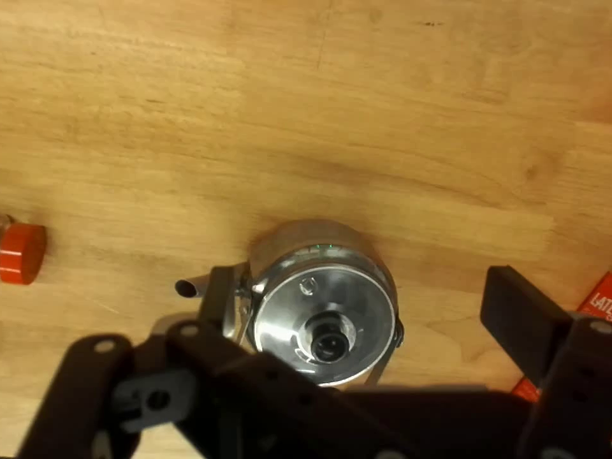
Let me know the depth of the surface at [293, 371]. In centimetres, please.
About 9 centimetres.
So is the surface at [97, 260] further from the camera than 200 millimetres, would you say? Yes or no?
yes
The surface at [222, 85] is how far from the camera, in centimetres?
The depth is 32 centimetres.
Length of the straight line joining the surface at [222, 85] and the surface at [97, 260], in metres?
Around 0.17 metres, point to point.
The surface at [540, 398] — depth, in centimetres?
It's about 9 centimetres away.
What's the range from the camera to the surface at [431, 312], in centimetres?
41 centimetres, roughly.
